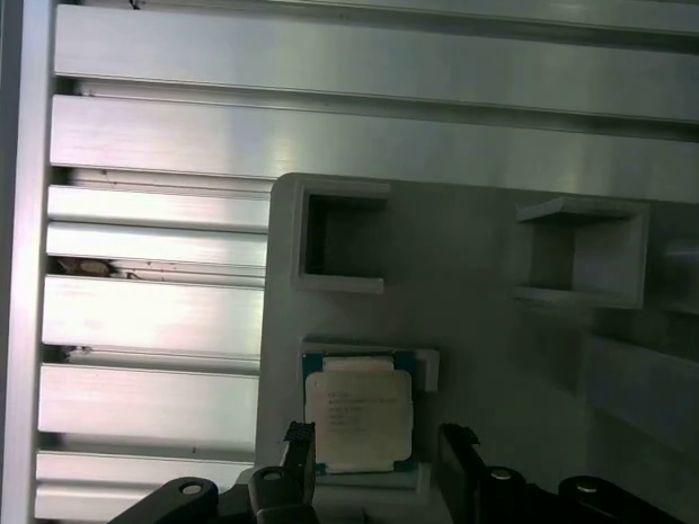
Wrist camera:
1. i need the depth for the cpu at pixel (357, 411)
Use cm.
17.8 centimeters
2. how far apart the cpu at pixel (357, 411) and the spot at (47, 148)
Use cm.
17.7 centimeters
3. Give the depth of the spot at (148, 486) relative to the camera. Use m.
0.200 meters
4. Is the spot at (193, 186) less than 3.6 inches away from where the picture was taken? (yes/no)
No
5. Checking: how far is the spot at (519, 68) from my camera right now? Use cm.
20.0 centimeters
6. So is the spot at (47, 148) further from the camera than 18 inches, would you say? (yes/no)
No
